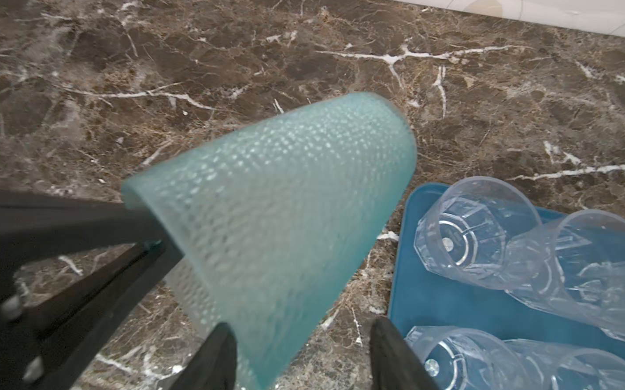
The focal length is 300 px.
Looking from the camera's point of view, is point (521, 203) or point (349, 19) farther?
point (349, 19)

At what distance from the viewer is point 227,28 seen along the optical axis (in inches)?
15.43

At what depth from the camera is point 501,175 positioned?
0.354 m

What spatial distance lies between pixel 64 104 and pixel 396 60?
1.427 feet

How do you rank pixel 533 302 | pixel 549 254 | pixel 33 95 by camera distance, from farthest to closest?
pixel 33 95 → pixel 533 302 → pixel 549 254

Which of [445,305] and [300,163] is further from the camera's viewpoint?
[445,305]

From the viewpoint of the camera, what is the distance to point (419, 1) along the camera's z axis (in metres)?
0.415

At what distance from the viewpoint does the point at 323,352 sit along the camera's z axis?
0.308m

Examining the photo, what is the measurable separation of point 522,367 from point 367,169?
0.655 feet

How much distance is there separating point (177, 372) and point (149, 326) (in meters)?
0.051

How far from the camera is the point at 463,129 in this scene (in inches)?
14.39

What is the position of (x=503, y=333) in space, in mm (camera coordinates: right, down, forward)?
(187, 126, 311)

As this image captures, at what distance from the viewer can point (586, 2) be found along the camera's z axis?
0.383 m

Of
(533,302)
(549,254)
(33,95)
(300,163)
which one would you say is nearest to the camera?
(300,163)

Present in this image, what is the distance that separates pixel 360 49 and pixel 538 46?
0.239 metres

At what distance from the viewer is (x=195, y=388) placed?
70 mm

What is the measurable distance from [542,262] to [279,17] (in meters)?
0.392

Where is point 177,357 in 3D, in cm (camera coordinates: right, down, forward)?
(-13.6, 14.9, 30.4)

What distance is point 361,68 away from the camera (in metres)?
0.382

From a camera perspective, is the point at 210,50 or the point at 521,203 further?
the point at 210,50

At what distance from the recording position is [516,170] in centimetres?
35.5

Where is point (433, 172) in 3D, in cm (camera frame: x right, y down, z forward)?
(14.1, -2.6, 35.3)

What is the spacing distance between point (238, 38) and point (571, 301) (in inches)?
17.30
